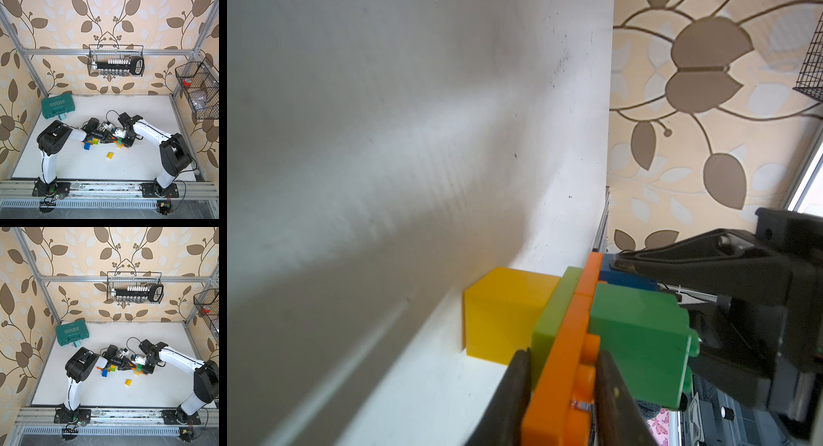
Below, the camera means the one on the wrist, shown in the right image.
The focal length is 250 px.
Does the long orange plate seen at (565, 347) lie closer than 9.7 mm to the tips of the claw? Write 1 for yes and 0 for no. 0
